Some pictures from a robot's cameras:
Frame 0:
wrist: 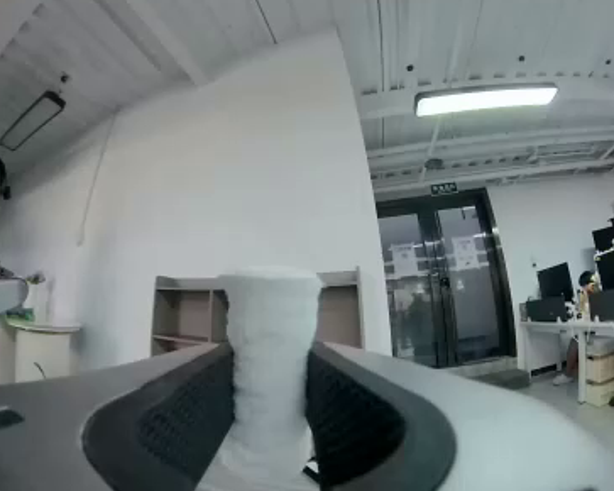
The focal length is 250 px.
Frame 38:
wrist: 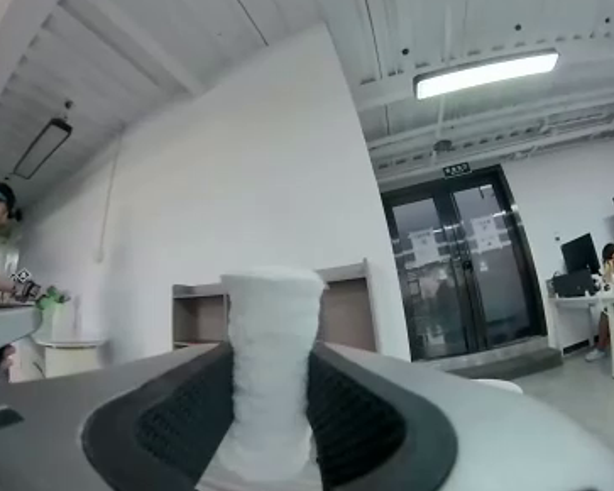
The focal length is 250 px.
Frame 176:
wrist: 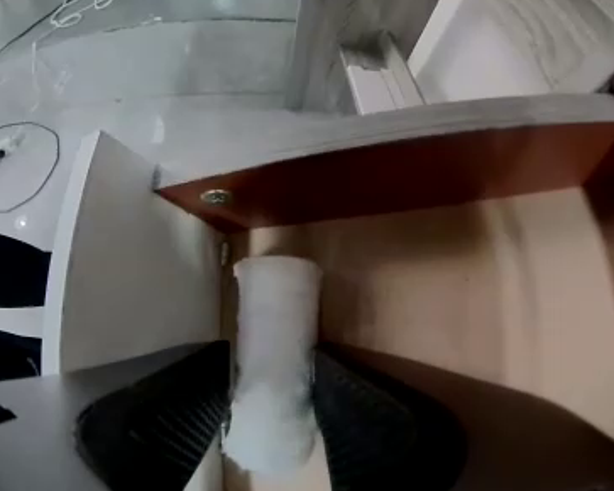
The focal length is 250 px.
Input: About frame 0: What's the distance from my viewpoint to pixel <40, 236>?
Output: 1.63 metres.
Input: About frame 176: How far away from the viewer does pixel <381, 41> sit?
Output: 0.53 metres.
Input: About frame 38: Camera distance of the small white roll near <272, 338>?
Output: 0.10 metres.
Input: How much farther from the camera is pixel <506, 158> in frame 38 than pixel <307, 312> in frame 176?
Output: 3.17 metres.
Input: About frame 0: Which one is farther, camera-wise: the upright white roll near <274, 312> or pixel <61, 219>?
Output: Pixel <61, 219>.
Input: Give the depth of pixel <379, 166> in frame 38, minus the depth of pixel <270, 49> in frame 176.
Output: 2.74 metres.
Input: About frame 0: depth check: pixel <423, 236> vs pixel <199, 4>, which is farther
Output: Pixel <423, 236>.
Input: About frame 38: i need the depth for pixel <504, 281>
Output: 3.14 metres.
